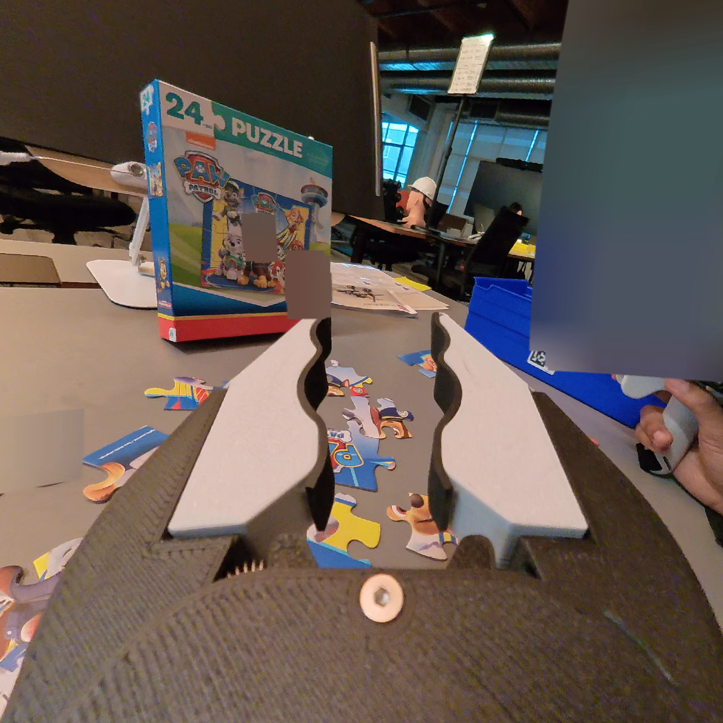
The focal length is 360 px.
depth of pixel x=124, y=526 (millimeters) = 67
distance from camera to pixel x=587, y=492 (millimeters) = 66
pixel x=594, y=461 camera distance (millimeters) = 72
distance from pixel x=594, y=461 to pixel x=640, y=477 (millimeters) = 363
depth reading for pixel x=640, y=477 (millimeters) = 339
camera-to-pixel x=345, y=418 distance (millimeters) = 315
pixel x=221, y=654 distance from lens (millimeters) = 47
